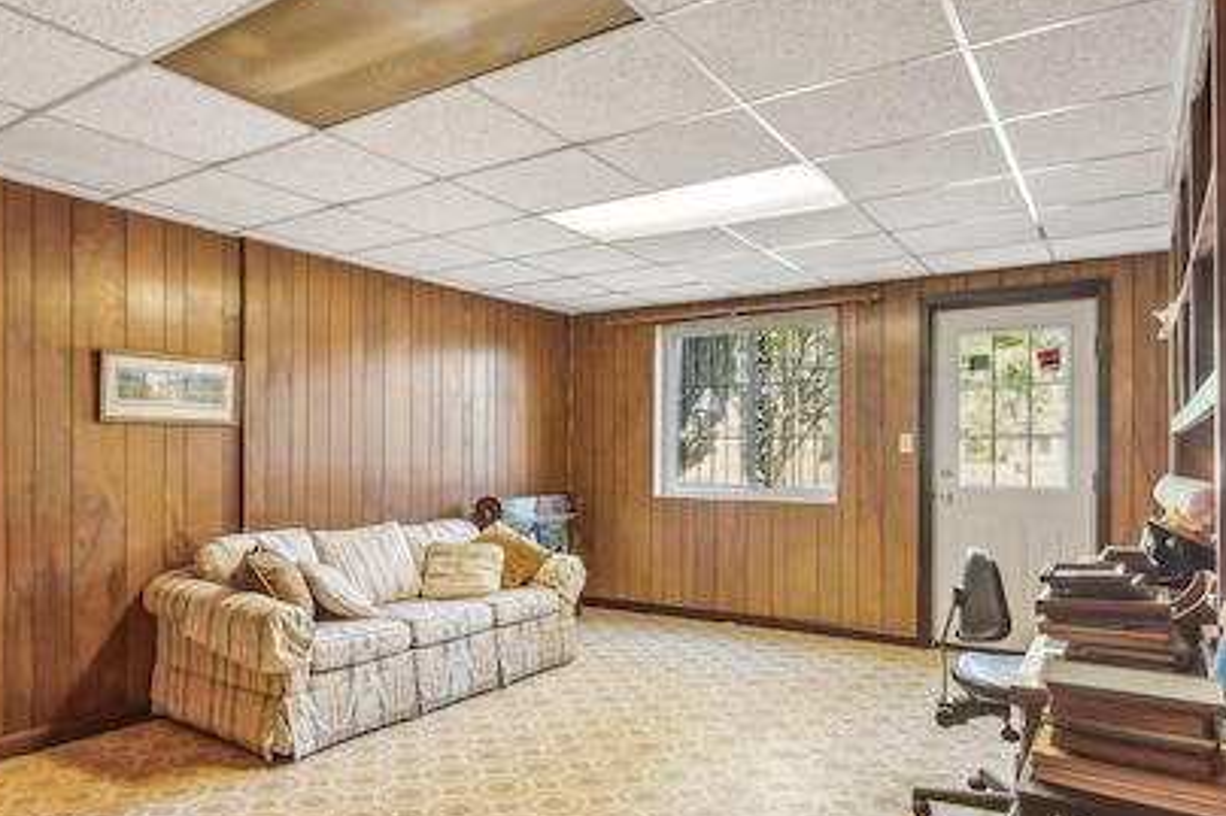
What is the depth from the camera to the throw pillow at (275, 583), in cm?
383.0
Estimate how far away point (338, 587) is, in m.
4.072
